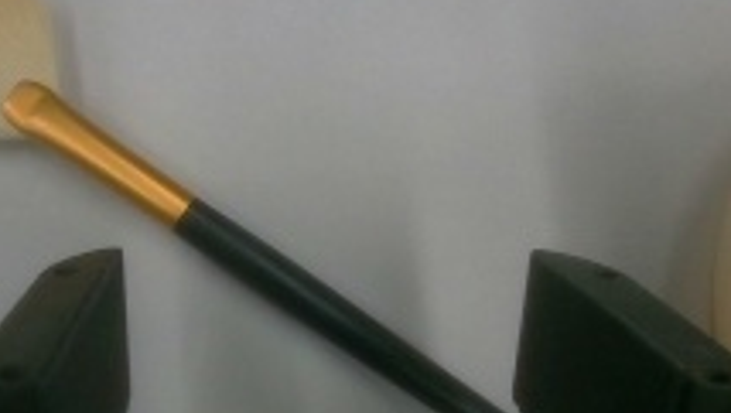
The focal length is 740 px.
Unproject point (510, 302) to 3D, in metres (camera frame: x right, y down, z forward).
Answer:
(0.025, 0.017, 0.138)

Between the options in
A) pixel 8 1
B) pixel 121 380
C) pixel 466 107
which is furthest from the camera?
pixel 466 107

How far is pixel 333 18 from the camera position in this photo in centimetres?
13.9

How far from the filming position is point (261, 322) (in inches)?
4.94

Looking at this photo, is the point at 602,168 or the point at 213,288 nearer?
the point at 213,288

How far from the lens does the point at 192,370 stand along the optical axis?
0.12m

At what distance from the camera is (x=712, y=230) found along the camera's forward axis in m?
0.15

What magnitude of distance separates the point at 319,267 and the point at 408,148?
0.03 metres

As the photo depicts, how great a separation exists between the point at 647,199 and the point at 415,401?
0.193 feet

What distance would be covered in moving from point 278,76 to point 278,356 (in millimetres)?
50

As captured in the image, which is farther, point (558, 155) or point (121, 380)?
point (558, 155)

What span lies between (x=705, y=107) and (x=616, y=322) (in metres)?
0.09

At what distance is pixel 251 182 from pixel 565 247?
5.9cm

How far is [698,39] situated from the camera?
15.7cm

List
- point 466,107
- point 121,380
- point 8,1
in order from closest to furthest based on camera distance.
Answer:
1. point 121,380
2. point 8,1
3. point 466,107

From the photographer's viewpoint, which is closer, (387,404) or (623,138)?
(387,404)

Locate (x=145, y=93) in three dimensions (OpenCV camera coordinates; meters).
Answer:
(-0.039, -0.020, 0.127)

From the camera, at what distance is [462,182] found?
0.14 metres

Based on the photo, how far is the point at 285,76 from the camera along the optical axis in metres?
0.13

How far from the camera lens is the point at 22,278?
0.382 ft

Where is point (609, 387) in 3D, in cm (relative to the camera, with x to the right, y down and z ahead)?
(2.6, 2.0, 8.3)

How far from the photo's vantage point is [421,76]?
141 mm

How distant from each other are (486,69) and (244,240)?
5.7 centimetres
